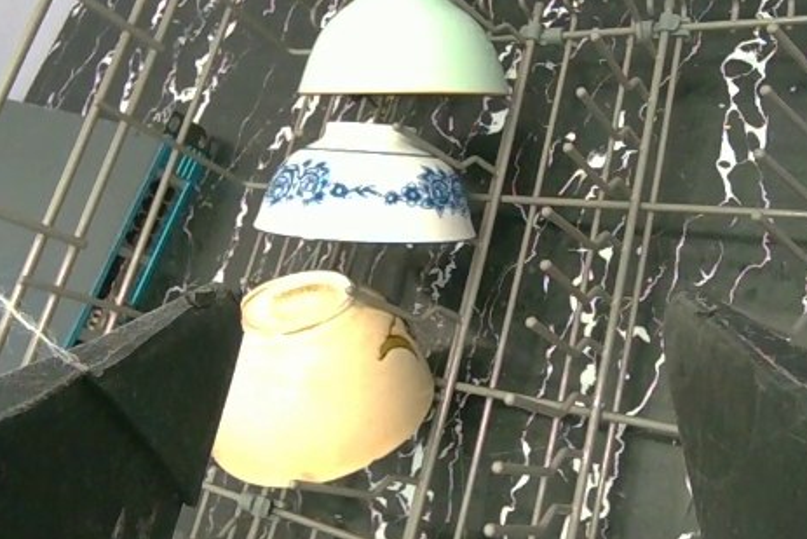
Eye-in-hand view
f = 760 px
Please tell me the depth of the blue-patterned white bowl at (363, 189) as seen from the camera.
36.0 cm
